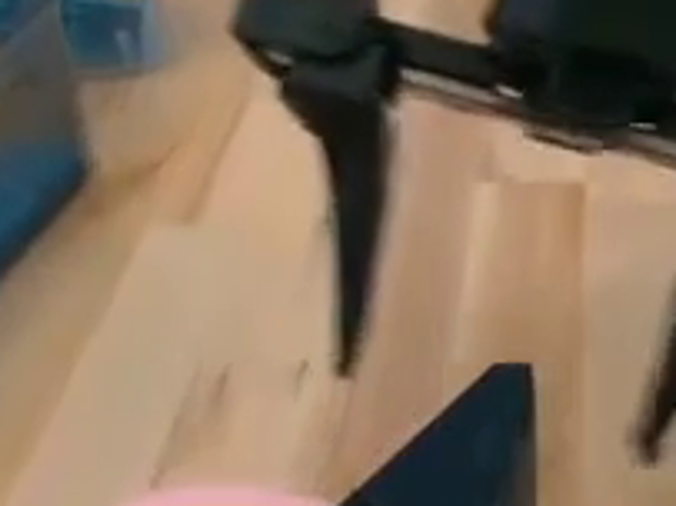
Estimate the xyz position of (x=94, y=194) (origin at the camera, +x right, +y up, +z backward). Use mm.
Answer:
(-99, 25, -475)

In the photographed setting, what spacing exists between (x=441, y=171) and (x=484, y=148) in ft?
0.076

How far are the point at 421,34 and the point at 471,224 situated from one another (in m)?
0.150

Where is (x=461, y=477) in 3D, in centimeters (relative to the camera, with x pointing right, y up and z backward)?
(0.9, -1.6, -7.8)

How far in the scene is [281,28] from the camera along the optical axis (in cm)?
26.9

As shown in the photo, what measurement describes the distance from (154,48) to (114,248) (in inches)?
5.60

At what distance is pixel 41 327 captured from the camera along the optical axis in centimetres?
41.5

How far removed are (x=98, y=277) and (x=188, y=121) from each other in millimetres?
105

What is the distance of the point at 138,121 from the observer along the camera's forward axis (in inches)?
20.23

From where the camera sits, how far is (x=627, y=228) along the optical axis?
1.321 feet

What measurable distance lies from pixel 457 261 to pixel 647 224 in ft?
0.245

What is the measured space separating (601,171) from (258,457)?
18.3 centimetres

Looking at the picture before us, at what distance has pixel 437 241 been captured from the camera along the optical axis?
16.39 inches

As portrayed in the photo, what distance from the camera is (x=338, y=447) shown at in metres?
0.348

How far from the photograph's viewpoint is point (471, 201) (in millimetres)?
431

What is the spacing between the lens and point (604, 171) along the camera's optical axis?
1.417ft

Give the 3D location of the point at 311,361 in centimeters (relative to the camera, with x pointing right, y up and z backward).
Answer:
(-0.8, -3.7, -38.0)

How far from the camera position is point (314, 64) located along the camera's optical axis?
0.271m
